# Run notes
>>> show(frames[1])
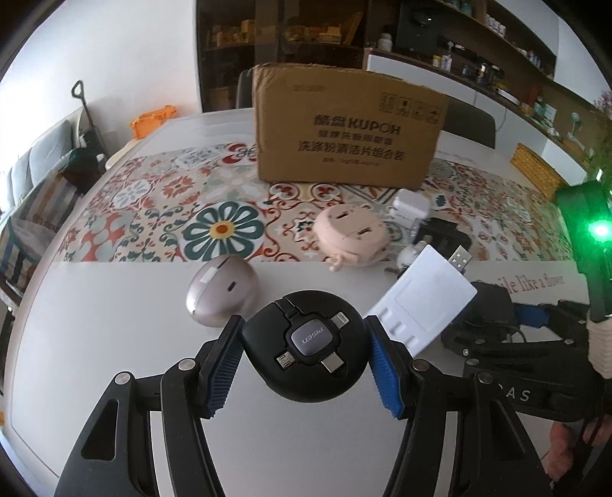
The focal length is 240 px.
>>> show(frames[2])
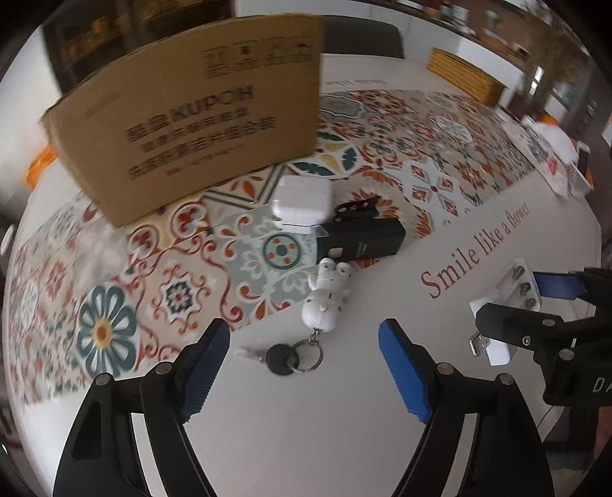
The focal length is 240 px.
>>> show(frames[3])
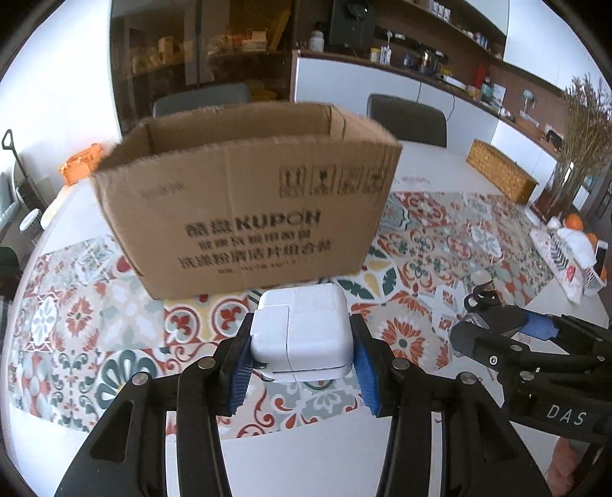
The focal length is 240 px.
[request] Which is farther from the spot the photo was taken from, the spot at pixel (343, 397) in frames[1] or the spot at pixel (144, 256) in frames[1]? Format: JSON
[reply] {"result": "spot at pixel (144, 256) in frames[1]"}
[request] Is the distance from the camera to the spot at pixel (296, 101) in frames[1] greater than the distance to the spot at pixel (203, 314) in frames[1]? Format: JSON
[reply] {"result": true}
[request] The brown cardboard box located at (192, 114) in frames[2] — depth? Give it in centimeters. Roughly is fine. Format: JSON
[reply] {"result_cm": 14}
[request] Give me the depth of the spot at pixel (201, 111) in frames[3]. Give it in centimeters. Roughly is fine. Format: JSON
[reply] {"result_cm": 20}
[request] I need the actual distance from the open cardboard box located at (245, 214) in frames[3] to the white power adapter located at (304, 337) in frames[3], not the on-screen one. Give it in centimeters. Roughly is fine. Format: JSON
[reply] {"result_cm": 10}
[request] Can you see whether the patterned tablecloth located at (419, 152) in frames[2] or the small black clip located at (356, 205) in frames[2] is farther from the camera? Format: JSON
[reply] {"result": "patterned tablecloth"}
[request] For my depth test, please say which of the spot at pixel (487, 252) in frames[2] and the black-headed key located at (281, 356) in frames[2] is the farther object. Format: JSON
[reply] {"result": "spot at pixel (487, 252) in frames[2]"}
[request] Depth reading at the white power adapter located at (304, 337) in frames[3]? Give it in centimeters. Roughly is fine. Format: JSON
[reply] {"result_cm": 9}
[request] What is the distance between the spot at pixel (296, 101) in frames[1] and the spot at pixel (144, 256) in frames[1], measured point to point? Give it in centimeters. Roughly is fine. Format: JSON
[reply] {"result_cm": 23}
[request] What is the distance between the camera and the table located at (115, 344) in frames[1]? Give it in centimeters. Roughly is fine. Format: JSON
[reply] {"result_cm": 15}
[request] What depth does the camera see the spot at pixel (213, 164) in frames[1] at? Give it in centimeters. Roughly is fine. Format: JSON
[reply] {"result_cm": 34}
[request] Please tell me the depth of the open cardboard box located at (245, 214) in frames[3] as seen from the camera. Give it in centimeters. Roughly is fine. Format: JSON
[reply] {"result_cm": 16}
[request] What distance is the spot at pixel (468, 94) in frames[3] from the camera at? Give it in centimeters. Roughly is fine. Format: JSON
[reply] {"result_cm": 107}
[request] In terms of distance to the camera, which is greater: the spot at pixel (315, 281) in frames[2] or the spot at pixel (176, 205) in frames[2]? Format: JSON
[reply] {"result": "spot at pixel (176, 205) in frames[2]"}
